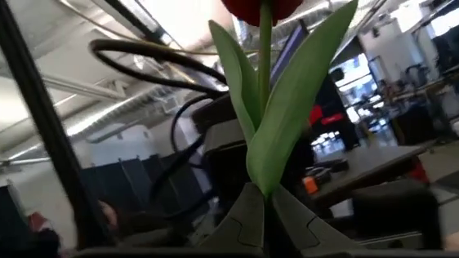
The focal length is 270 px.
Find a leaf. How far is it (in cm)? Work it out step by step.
Location: (296, 89)
Opposite edges: (276, 82), (314, 99)
Size in pixels = sqrt((314 - 276)**2 + (99 - 82)**2) = 42 px
Actual size ~ 1.5 cm
Distance = focal length * actual size / size in pixels = 270 * 1.5 / 42 = 9.6 cm
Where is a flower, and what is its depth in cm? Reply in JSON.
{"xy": [242, 12], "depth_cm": 11.6}
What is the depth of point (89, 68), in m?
3.508
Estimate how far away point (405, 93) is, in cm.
421.9
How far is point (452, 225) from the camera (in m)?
1.999
